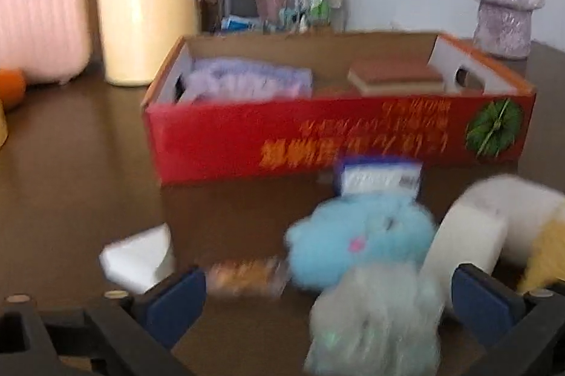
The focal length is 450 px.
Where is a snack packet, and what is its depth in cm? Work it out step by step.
Position in the image: (243, 277)
Endpoints: (244, 260), (249, 297)
Apparent size = √((249 − 244)² + (297 − 260)²) = 37 px
Physical size ≈ 2.2 cm
Depth = focal length × physical size ÷ apparent size = 450 × 2.2 ÷ 37 = 26.8 cm
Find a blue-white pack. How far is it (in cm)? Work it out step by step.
Position in the image: (378, 174)
Endpoints: (334, 175), (420, 178)
Apparent size = √((420 − 334)² + (178 − 175)²) = 86 px
Physical size ≈ 5.6 cm
Depth = focal length × physical size ÷ apparent size = 450 × 5.6 ÷ 86 = 29.3 cm
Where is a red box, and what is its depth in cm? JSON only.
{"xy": [333, 141], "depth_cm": 35.6}
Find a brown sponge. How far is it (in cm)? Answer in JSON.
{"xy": [394, 72], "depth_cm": 52.1}
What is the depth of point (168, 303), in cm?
10.6
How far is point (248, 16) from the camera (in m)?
3.098
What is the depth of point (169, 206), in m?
0.328
